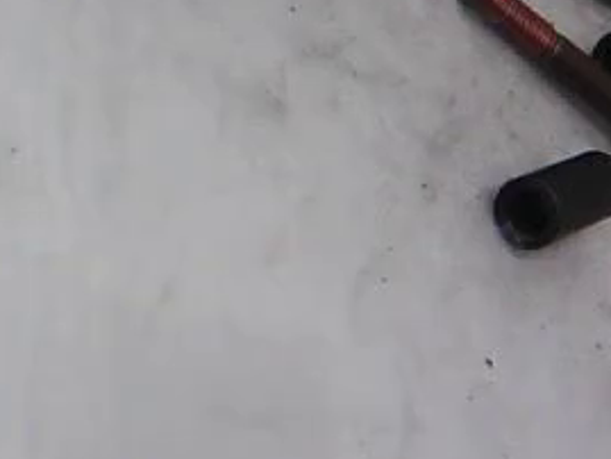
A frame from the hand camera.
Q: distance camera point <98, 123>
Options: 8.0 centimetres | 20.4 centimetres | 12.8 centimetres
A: 20.4 centimetres
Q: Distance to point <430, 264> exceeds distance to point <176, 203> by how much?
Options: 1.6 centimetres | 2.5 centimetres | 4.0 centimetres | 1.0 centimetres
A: 4.0 centimetres
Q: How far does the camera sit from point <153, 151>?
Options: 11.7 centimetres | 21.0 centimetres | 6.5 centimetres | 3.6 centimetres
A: 21.0 centimetres
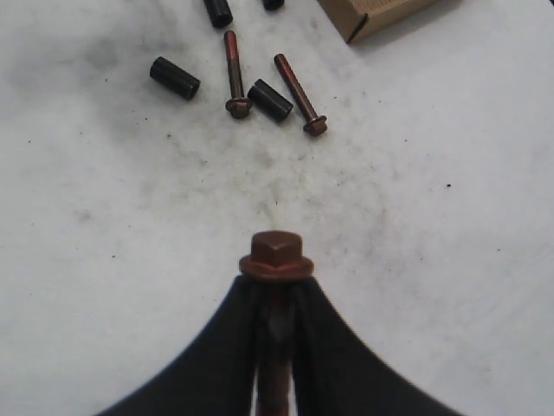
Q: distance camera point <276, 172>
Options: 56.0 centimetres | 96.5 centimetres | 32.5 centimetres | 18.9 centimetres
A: 32.5 centimetres
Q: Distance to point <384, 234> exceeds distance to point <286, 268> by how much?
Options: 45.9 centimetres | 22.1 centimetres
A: 22.1 centimetres
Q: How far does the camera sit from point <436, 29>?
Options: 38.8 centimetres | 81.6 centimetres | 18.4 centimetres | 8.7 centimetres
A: 38.8 centimetres
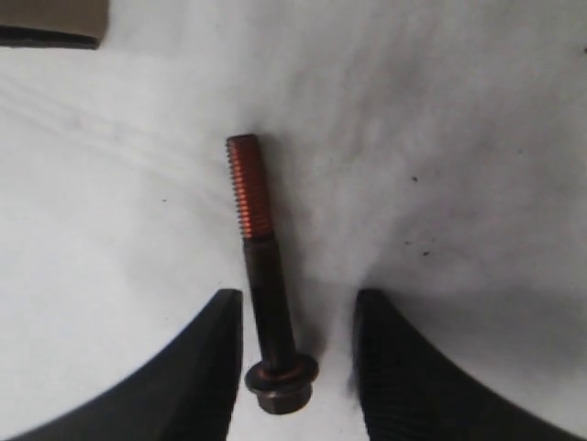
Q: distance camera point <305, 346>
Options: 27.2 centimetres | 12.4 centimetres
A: 12.4 centimetres
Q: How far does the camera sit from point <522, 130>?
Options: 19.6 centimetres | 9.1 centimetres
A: 9.1 centimetres
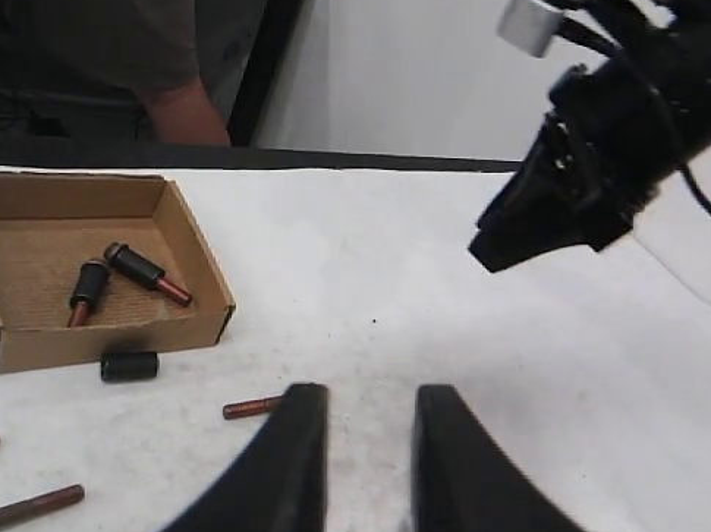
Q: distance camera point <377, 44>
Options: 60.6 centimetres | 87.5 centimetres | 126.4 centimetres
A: 126.4 centimetres
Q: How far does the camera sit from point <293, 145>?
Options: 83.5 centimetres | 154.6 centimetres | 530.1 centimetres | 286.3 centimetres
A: 154.6 centimetres
